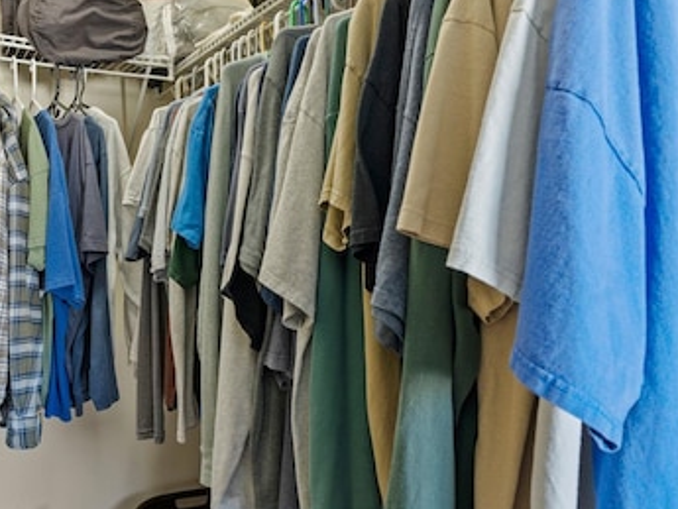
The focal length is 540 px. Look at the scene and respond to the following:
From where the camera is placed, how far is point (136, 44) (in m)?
1.56

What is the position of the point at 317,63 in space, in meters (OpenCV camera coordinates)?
(-0.03, -0.26, 0.72)

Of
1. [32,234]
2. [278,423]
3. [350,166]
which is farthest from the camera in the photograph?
[32,234]

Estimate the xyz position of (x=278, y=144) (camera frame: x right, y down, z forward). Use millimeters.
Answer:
(-95, -165, 783)

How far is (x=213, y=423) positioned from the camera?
0.94m

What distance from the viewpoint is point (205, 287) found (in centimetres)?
91

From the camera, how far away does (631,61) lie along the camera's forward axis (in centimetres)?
44

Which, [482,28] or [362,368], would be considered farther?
[362,368]

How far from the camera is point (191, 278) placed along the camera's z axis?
1.01 meters

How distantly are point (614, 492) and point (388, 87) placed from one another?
0.44 meters

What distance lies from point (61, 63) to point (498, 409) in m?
1.52

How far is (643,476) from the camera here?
448 millimetres

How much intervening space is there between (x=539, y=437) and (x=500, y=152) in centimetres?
24

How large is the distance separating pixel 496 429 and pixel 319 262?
0.29 m

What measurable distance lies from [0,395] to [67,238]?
1.32 feet

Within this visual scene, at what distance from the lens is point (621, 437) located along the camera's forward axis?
1.44 ft

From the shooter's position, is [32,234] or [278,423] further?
[32,234]

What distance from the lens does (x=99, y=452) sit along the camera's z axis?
6.11 ft

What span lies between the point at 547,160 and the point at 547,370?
0.50 ft

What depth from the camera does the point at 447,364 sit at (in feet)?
1.81

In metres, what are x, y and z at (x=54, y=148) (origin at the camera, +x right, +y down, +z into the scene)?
(-0.76, -0.28, 1.31)

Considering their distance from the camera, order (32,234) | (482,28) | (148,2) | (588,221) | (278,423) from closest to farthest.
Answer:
1. (588,221)
2. (482,28)
3. (278,423)
4. (32,234)
5. (148,2)

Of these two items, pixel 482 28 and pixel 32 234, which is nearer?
pixel 482 28
